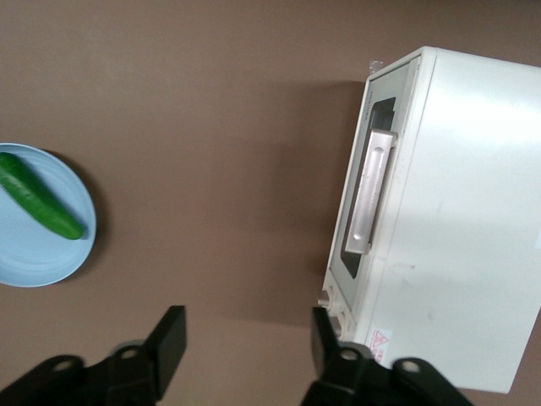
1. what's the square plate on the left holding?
the plate is round, and it holds a cucumber
2. Which would the camera see as farther away: pixel (277, 56) or pixel (97, 352)?
pixel (97, 352)
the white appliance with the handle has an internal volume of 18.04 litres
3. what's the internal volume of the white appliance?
18.04 litres
4. Pixel (430, 262) closer than the plate at pixel (34, 255)? (yes/no)
yes
5. What is the distance between the camera and pixel (282, 249) (millimetres)?
554mm
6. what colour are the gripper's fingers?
black
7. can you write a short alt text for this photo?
a robot gripper above a brown surface with a toy-like white oven and a cucumber on a plate.
